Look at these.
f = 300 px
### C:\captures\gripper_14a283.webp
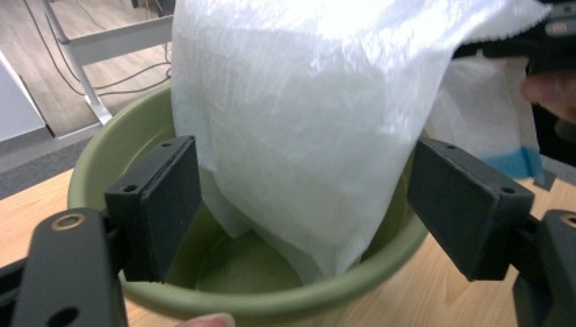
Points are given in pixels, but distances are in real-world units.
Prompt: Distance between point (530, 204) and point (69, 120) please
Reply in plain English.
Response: The actual distance between point (530, 204) and point (69, 120) is close to 201.7cm.

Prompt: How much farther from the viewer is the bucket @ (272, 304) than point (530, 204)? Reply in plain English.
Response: Compared with point (530, 204), the bucket @ (272, 304) is farther from the lens by 4.3cm.

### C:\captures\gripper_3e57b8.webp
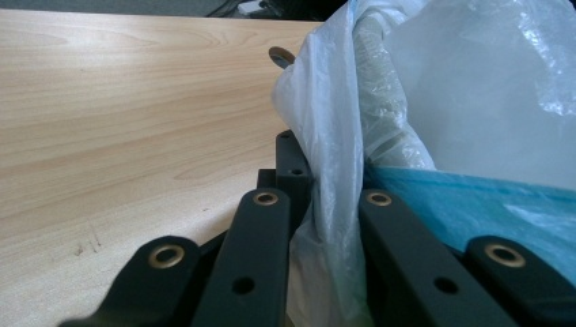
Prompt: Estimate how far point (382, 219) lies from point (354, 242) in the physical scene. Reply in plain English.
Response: The straight-line distance between point (354, 242) and point (382, 219) is 1.0cm.

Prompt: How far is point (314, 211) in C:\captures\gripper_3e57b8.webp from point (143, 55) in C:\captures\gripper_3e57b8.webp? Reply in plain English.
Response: The direct distance between point (314, 211) in C:\captures\gripper_3e57b8.webp and point (143, 55) in C:\captures\gripper_3e57b8.webp works out to 30.7cm.

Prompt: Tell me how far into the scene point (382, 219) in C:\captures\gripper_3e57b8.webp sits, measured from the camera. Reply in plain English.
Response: The range from the camera to point (382, 219) in C:\captures\gripper_3e57b8.webp is 7.1cm.

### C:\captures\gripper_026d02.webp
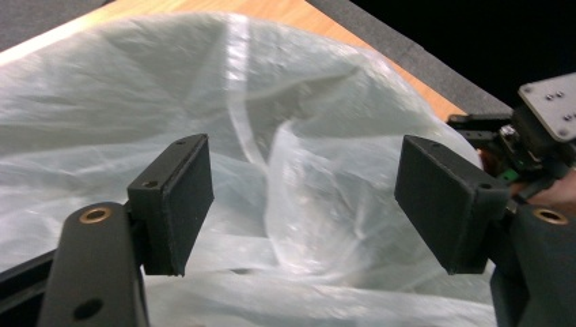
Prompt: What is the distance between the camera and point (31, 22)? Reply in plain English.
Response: From the viewpoint of this photo, point (31, 22) is 107.6cm away.

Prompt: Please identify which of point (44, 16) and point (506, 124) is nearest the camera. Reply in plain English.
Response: Checking point (44, 16) against point (506, 124), the one with less depth is point (506, 124).

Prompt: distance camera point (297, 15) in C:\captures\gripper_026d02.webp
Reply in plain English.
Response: The camera sees point (297, 15) in C:\captures\gripper_026d02.webp at a depth of 47.0cm.

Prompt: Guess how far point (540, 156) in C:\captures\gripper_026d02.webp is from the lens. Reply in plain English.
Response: Judging by eye, point (540, 156) in C:\captures\gripper_026d02.webp is 25.1cm from the camera.

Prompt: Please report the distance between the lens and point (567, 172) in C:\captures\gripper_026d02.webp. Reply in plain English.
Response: From where the picture was taken, point (567, 172) in C:\captures\gripper_026d02.webp is about 24.7cm away.

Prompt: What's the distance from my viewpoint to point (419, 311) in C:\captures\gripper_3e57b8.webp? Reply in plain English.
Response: Point (419, 311) in C:\captures\gripper_3e57b8.webp lies at roughly 4.8cm from the camera.

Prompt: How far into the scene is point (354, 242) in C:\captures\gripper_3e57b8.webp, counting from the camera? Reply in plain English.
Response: Along the camera's viewing axis, point (354, 242) in C:\captures\gripper_3e57b8.webp is 7.5cm out.

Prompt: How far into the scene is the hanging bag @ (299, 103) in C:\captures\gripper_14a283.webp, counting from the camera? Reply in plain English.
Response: Measured from the camera, the hanging bag @ (299, 103) in C:\captures\gripper_14a283.webp is 13.1cm away.

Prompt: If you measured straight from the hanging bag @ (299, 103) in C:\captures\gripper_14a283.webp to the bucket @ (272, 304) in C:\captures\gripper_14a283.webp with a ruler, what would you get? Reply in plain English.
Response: From the hanging bag @ (299, 103) in C:\captures\gripper_14a283.webp to the bucket @ (272, 304) in C:\captures\gripper_14a283.webp it is 8.4cm.

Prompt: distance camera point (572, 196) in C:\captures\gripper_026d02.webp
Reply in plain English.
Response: Point (572, 196) in C:\captures\gripper_026d02.webp lies at roughly 27.6cm from the camera.

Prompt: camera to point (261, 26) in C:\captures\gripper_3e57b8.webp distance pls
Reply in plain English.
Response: Point (261, 26) in C:\captures\gripper_3e57b8.webp has a depth from the camera of 45.3cm.

